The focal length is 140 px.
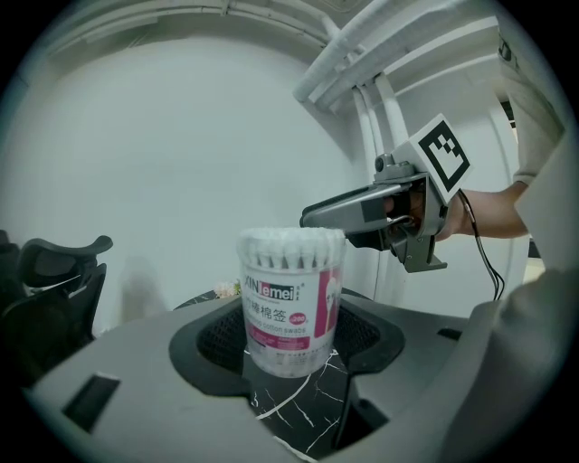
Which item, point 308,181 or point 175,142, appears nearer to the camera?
point 175,142

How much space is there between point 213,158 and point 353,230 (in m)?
0.782

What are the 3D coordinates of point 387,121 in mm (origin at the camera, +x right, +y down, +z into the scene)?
(601, -666, 591)

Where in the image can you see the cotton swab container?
[290,290]

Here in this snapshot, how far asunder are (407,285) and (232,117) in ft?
4.481

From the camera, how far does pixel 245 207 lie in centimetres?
71.3

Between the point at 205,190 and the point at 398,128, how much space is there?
109.1 centimetres

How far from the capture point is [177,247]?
0.568 m

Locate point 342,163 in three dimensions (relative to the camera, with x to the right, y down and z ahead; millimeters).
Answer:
(446, -563, 1030)

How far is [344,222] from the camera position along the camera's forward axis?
0.387 feet

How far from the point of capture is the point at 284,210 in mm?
815

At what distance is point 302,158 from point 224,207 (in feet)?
1.952

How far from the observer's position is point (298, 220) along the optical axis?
85.7cm

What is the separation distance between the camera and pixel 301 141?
0.856 metres

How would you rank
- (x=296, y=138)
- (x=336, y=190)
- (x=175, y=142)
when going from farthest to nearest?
(x=336, y=190) → (x=296, y=138) → (x=175, y=142)

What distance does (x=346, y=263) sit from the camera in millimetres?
1076

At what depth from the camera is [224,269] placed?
673mm
